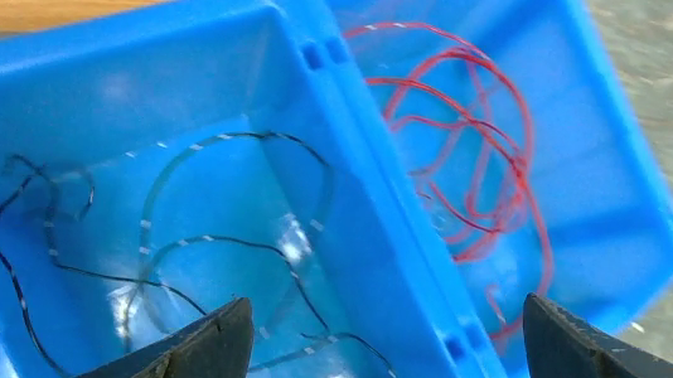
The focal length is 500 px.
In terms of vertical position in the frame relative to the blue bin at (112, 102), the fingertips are further down.
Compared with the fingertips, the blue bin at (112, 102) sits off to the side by 11.8cm to the left.
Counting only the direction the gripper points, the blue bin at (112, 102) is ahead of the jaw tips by 10.4cm.
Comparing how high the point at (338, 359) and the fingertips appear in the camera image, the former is lower.
